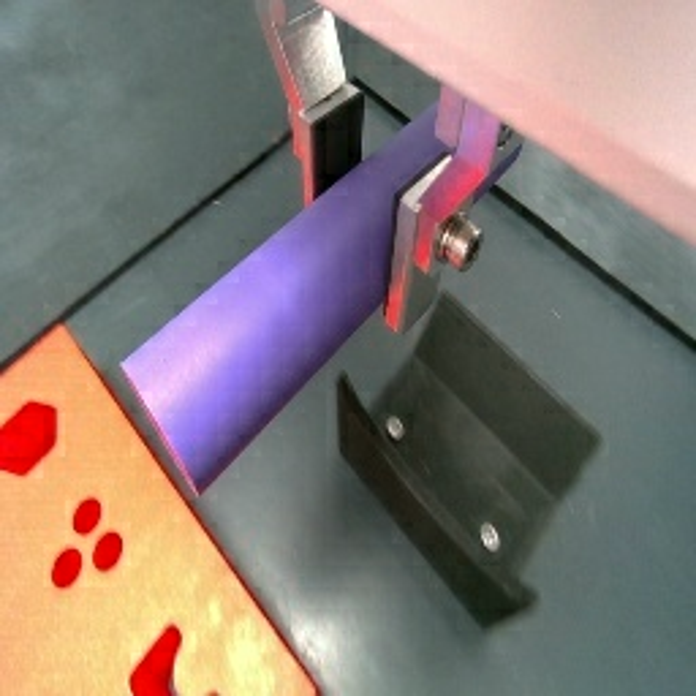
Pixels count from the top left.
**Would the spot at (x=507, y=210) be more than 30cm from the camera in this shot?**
yes

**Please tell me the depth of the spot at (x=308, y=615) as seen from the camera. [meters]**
Approximately 0.25m.

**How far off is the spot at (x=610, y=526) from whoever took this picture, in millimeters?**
Maybe 265mm.

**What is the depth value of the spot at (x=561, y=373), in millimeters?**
Its depth is about 309mm.

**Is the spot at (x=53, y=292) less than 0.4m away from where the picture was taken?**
yes

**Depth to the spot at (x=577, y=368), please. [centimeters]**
31cm from the camera.

